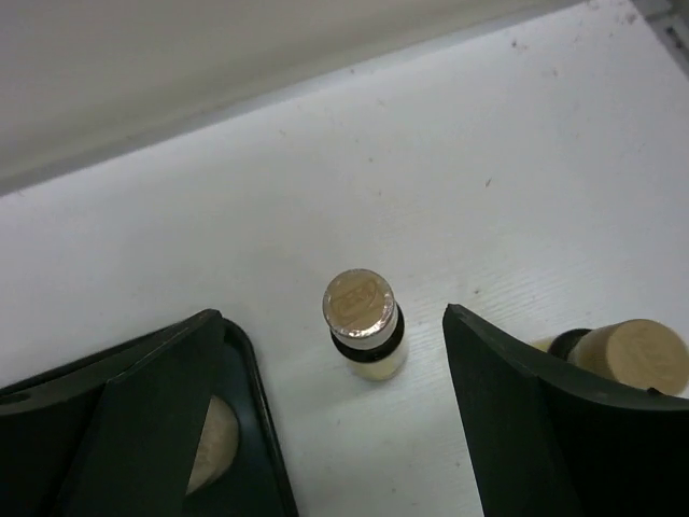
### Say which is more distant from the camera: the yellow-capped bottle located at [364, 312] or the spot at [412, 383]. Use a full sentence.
From the camera's viewpoint, the farther of the yellow-capped bottle located at [364, 312] and the spot at [412, 383] is the spot at [412, 383].

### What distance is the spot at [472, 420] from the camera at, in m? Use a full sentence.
The spot at [472, 420] lies at roughly 0.119 meters from the camera.

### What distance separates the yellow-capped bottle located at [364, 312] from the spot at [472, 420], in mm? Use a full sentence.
The 3D distance between the yellow-capped bottle located at [364, 312] and the spot at [472, 420] comes to 57 millimeters.

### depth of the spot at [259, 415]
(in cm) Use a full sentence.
The spot at [259, 415] appears at a camera distance of 29.1 centimeters.

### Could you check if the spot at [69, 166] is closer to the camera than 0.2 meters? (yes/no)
no

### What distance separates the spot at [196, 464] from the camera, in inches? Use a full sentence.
The estimated depth of the spot at [196, 464] from the camera is 9.6 inches.

